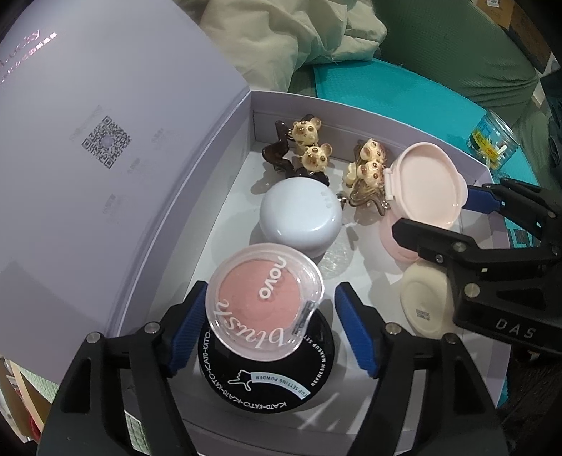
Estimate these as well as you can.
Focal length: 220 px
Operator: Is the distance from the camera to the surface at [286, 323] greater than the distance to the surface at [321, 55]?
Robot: no
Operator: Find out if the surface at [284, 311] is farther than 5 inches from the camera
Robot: no
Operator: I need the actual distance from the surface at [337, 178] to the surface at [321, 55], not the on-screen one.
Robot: 8.2 inches
